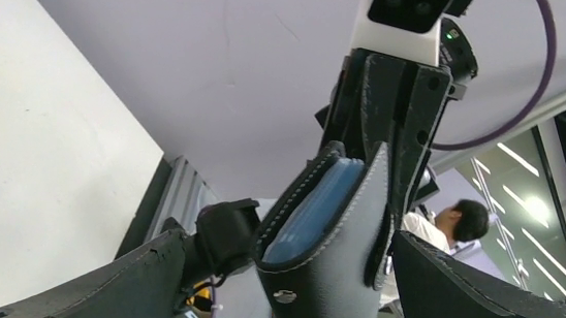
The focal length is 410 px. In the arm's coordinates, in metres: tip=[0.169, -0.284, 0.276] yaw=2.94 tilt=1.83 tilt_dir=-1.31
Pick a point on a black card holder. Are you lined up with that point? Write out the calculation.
Black card holder: pixel (323, 292)
Going straight down, the gripper lands at: (285, 236)
Gap right in the picture ≈ 0.023 m
Gap up in the picture ≈ -0.008 m
Picture right, in the arm's axes = (cos(yaw), sin(yaw)) = (cos(2.94), sin(2.94)) = (-0.980, 0.200)
Picture up, in the arm's axes = (-sin(yaw), cos(yaw)) = (-0.200, -0.980)
Move = gap right × picture right + gap up × picture up = 0.023 × (-0.980, 0.200) + (-0.008) × (-0.200, -0.980) = (-0.021, 0.012) m
New position = tip + move = (0.169, -0.284) + (-0.021, 0.012) = (0.148, -0.272) m
Length of the move = √((-0.021)² + 0.012²) = 0.024 m
Lined up (within 0.02 m)? 0.024 ≥ 0.02, so no
